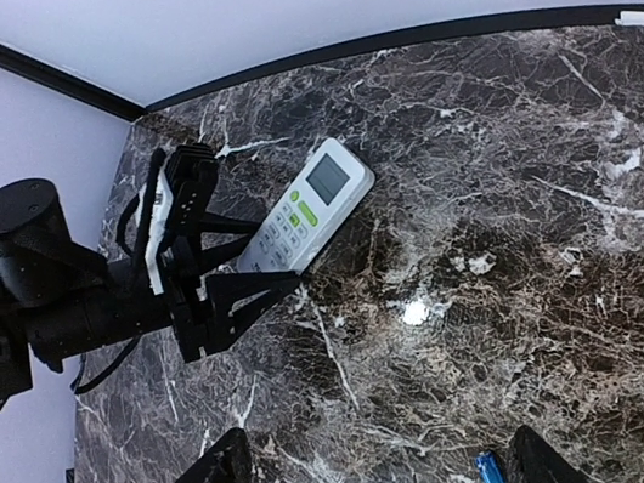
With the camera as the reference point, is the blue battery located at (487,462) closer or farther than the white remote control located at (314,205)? closer
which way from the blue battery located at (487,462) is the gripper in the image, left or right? left
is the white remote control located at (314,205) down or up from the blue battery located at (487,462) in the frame up
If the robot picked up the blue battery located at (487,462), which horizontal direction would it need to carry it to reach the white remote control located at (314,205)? left
